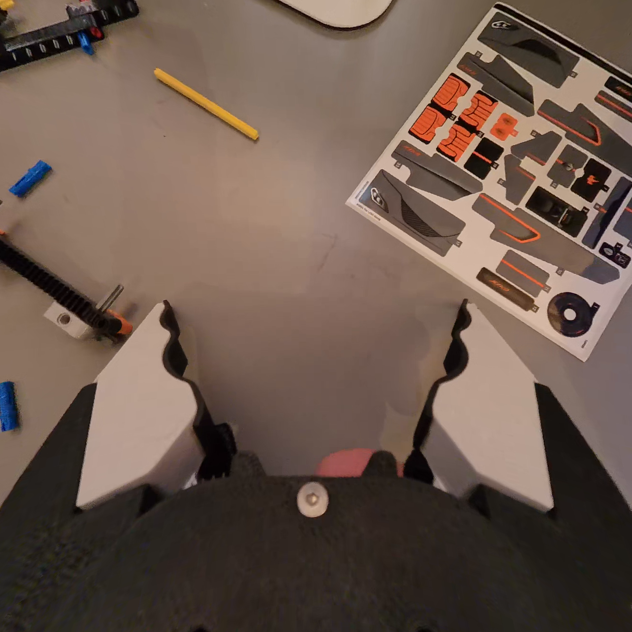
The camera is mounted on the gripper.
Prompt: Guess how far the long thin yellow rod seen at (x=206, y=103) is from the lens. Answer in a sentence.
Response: The z-distance from the camera to the long thin yellow rod seen at (x=206, y=103) is 5.9 inches.

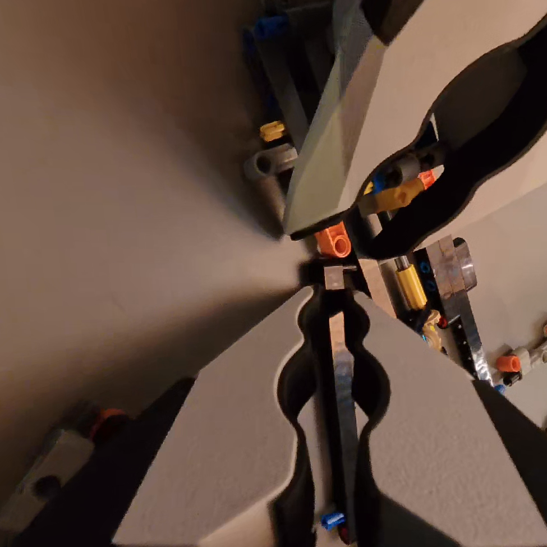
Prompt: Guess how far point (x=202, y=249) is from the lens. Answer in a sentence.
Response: The z-distance from the camera to point (x=202, y=249) is 5.5 inches.

